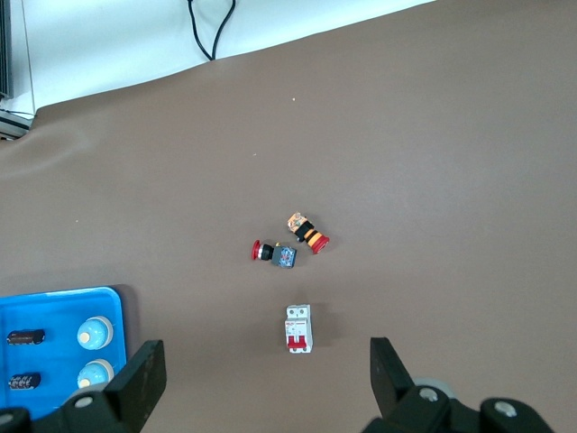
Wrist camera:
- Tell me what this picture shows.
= A robot gripper's view of a brownish surface with two toy figures, a small white and red device, and a blue tray of small items.
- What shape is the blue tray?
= Rectangular with rounded corners
- How far from the camera would you say the tray at (54, 297) is? Answer in centimetres.
= 69.9
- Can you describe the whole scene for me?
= A brownish-grey surface holds two small toy figures lying near the middle, with a white device with red parts below them. At the lower left is a blue tray containing two black cylinders and two light blue and white rounded objects. Black gripper fingers reach in from the bottom edge, and a white area with a black cable is visible at the top.
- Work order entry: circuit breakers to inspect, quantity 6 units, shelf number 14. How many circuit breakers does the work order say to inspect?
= 6 units
- What distance separates the spot at pixel (25, 103) from the camera? Answer in centimetres.
= 76.7
- Estimate the distance from the camera to the spot at pixel (253, 239). Answer in centimetres.
= 66.0
